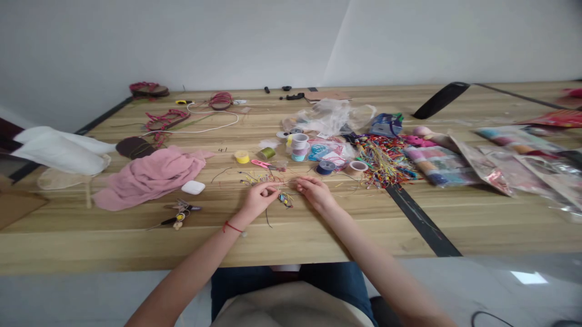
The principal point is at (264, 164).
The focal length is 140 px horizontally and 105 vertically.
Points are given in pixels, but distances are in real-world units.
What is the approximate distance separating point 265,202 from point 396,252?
31.1 cm

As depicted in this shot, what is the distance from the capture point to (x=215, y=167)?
478 millimetres

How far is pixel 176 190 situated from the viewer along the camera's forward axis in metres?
0.420

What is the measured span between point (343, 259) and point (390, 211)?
0.199m

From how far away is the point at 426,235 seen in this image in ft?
1.061

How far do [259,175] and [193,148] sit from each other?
29.8 centimetres

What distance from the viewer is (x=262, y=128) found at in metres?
0.635

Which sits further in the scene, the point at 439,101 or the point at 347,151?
the point at 439,101

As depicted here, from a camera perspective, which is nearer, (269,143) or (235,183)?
(235,183)

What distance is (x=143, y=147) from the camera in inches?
20.48

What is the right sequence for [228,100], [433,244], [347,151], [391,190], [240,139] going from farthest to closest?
[228,100], [240,139], [347,151], [391,190], [433,244]

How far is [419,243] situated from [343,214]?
20.1 cm

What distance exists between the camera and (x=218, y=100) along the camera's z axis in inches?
30.47

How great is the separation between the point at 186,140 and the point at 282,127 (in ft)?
1.355

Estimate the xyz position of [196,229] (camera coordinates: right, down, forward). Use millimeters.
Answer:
(-164, 207, 339)

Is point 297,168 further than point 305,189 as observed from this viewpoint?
Yes

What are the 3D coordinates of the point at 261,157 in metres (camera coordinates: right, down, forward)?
(-0.012, -0.033, 0.497)

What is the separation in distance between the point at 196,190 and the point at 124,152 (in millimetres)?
350

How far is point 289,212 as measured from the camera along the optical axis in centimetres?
36.1

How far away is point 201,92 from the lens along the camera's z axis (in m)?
0.936

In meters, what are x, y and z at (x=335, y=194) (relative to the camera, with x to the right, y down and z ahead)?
(0.197, 0.111, 0.396)

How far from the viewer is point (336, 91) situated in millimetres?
904

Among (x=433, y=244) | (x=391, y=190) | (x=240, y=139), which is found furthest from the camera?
(x=240, y=139)
